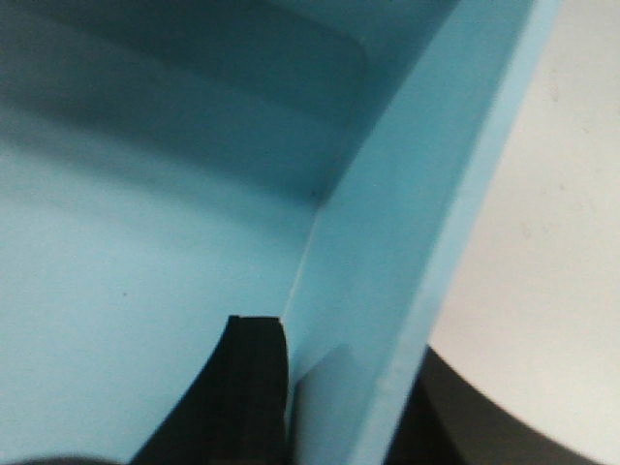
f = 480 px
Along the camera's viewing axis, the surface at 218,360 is 91 mm out.
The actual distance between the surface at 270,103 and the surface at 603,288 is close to 179 mm.
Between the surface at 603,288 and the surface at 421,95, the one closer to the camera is the surface at 421,95.
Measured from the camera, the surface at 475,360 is 216 mm away.
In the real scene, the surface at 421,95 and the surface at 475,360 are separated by 149 mm, point to point.
